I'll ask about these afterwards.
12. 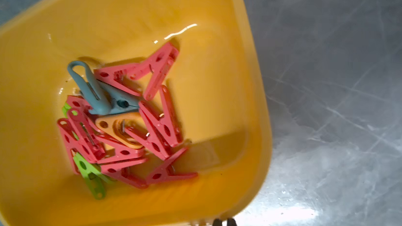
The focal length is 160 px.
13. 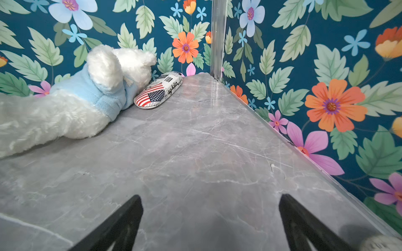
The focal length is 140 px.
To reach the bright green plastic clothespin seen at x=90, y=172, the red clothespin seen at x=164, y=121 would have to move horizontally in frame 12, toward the left.
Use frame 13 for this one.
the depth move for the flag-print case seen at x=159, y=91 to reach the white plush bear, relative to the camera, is closer
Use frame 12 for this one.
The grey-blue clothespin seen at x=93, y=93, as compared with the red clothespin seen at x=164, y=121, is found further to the left in the image.
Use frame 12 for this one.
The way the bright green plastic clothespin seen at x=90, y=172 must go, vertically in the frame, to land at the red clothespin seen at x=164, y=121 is up.
